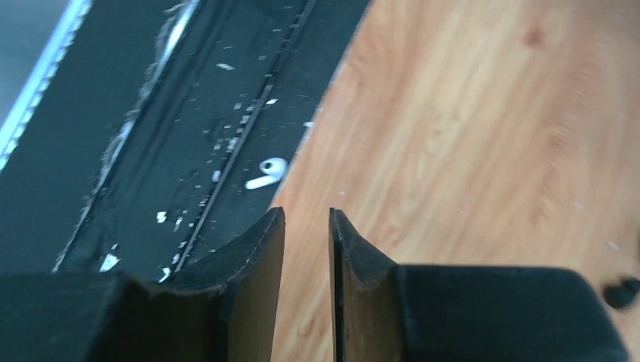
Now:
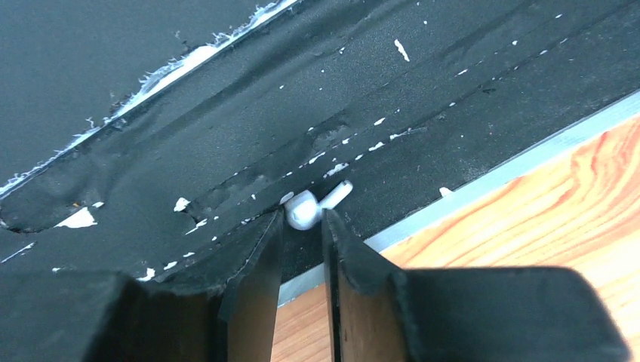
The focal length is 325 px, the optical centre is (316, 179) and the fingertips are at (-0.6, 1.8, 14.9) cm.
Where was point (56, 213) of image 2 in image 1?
[93, 268]
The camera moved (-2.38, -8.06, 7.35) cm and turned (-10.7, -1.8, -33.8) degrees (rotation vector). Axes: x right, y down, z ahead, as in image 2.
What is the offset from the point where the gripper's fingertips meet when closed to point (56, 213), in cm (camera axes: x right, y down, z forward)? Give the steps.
Match in image 1: (93, 268)
Lens distortion: small
With the camera's turn undone = (93, 268) rotated by (10.7, 1.8, 33.8) degrees = (112, 75)
Disparity in y = 75 - 213 = -138 px
Pixels from centre = 75 - 179 = -104 px
Depth = (focal length · move down - pixels from centre · move ahead) / disparity = (325 · (-8.06) - (-104) · 7.35) / (-138) = (-2619.5 - (-764.4)) / (-138) = -1855.1 / (-138) = 13.4 cm
Right of the camera ≈ -10.9 cm
Down from the camera ≈ 1.5 cm
From the fingertips = (right, down, depth) - fingertips = (-10.9, 1.5, 13.4) - (-0.6, 1.8, 14.9) = (-10.3, -0.3, -1.5) cm
Between the fingers? no
